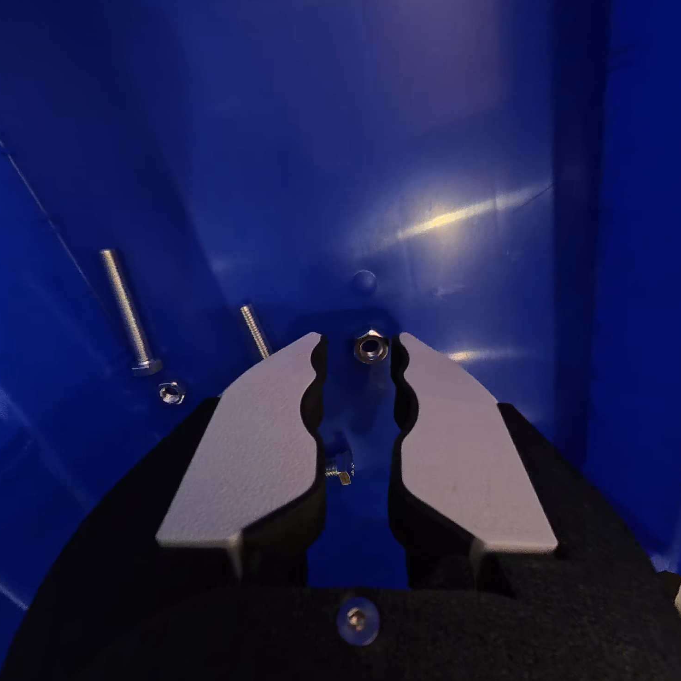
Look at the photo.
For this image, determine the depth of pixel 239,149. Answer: around 12.3 centimeters
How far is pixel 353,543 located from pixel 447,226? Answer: around 16.7 centimeters
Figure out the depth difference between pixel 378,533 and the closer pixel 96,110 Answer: around 7.8 centimeters
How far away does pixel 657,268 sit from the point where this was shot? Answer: around 11.9 centimeters
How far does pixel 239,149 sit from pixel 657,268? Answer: around 14.2 centimeters
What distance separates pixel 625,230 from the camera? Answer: around 12.8 centimeters
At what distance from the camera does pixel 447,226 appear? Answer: around 13.6 centimeters
